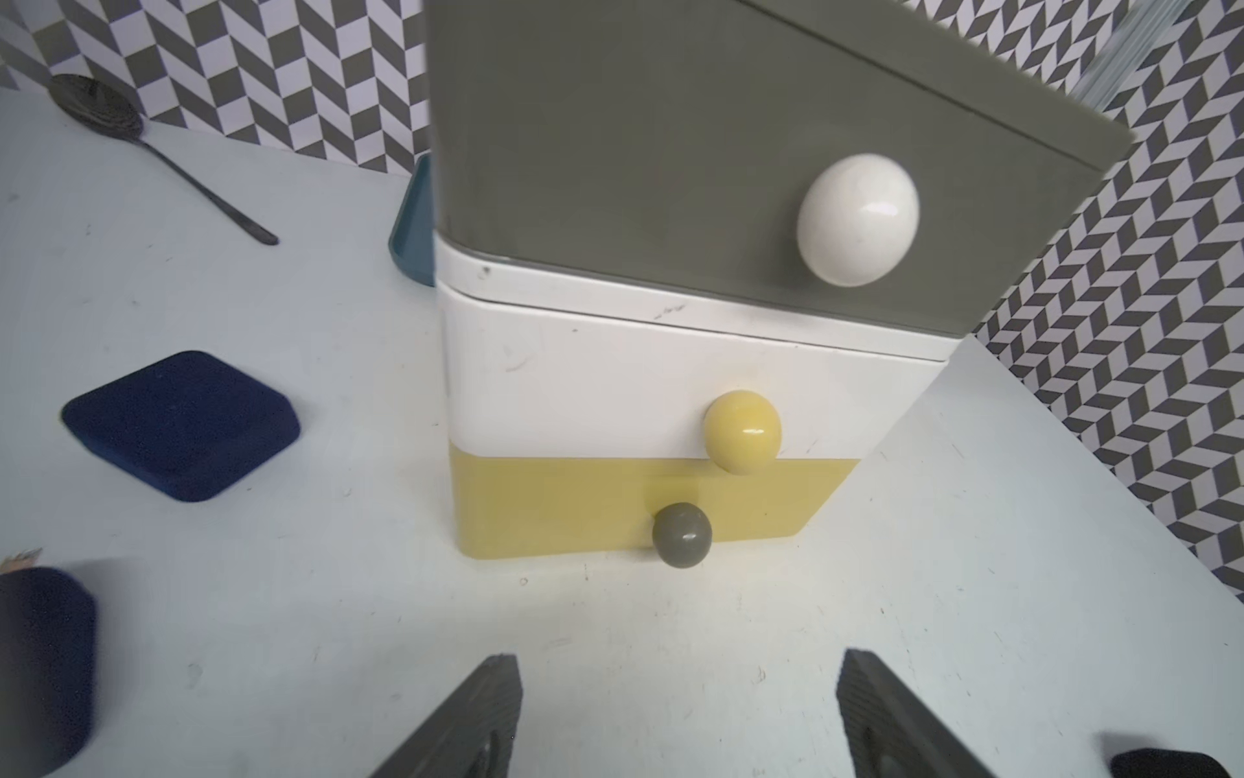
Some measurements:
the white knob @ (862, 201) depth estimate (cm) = 10.6
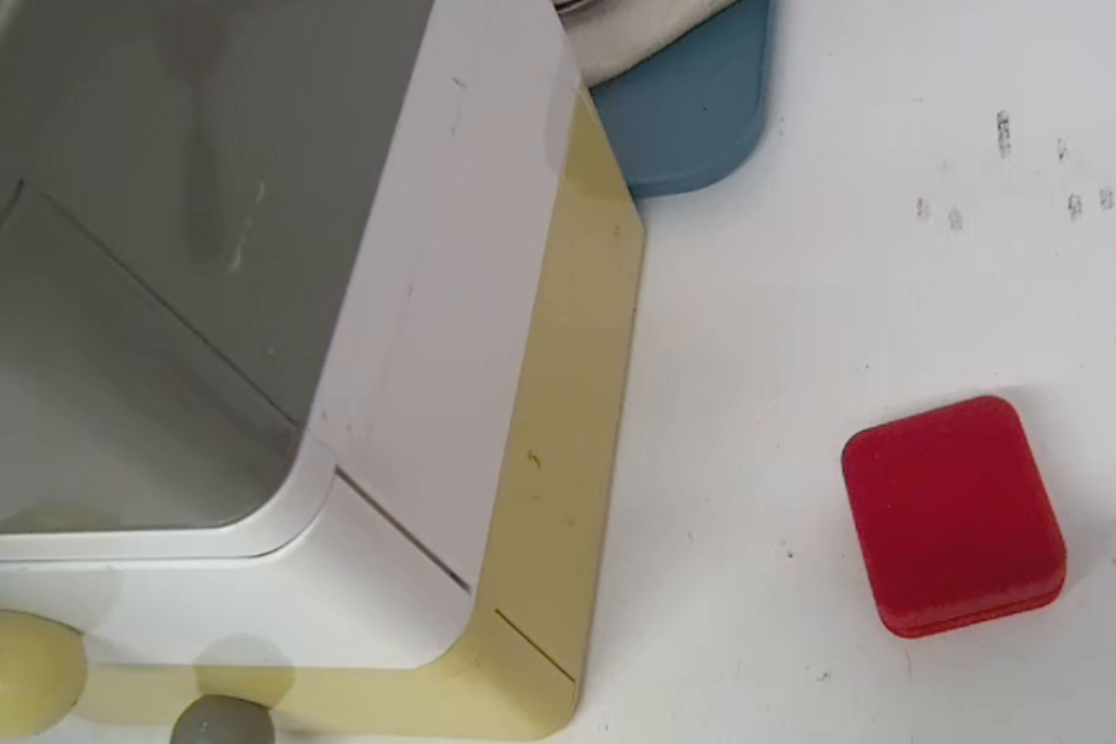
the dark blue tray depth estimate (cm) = 39.6
